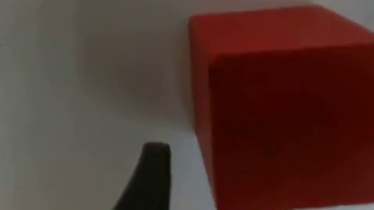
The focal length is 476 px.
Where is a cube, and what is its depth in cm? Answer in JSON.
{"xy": [291, 107], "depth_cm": 13.2}
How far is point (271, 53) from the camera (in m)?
0.129
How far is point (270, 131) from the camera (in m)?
0.134
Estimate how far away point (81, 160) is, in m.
0.191
